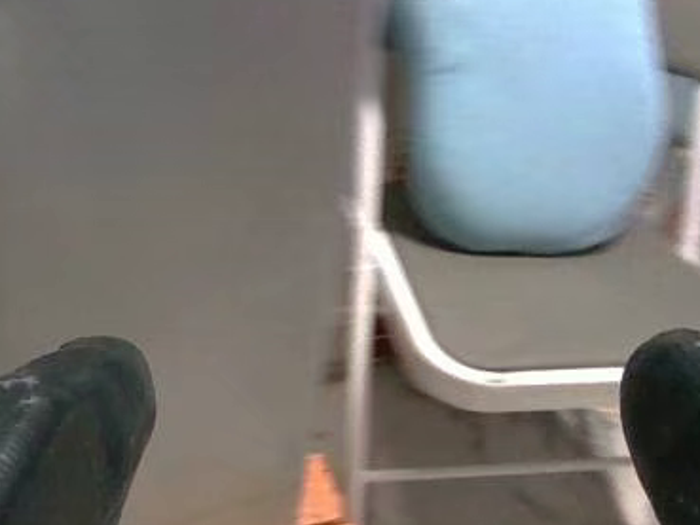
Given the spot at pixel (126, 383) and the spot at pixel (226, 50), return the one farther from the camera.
the spot at pixel (226, 50)
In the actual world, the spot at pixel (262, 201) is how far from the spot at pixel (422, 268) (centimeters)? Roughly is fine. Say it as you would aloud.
thirty-eight centimetres
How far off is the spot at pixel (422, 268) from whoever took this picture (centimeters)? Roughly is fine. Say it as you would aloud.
eighty-four centimetres
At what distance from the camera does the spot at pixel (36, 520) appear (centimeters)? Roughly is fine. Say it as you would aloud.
seven centimetres
